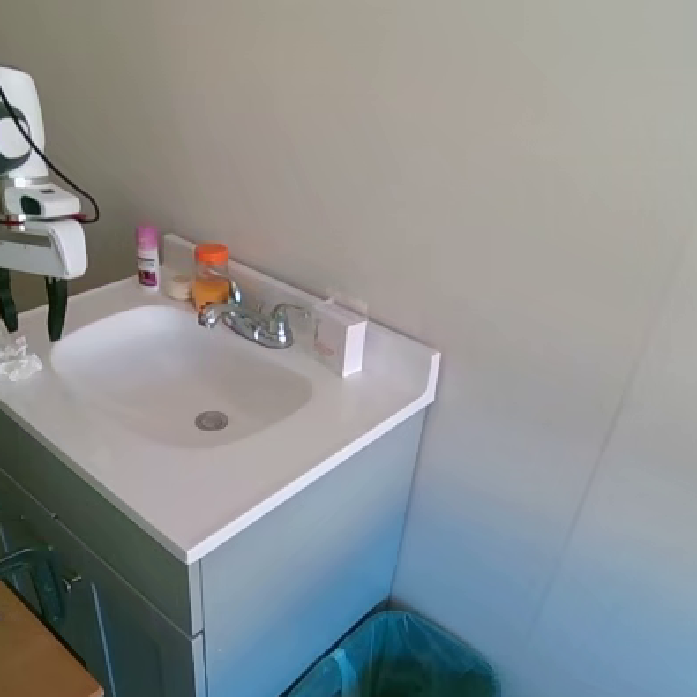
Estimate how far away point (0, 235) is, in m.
0.958
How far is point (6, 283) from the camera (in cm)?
100.4
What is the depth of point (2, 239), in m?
0.956
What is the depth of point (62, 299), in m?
0.977
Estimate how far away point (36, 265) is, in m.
0.943
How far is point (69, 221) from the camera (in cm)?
91.8
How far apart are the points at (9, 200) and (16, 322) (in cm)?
20.1
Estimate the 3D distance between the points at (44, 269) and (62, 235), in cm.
6.2
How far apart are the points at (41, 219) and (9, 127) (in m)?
0.118
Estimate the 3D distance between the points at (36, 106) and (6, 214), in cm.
14.1
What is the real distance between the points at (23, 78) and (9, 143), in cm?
10.8
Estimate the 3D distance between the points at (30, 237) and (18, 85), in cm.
18.4
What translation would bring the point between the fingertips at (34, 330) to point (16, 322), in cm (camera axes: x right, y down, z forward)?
-3.3, -1.6, 1.9
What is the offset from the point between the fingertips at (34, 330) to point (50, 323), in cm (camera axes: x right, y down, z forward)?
3.6, -0.5, -3.7
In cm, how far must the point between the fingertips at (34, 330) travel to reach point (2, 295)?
6.6
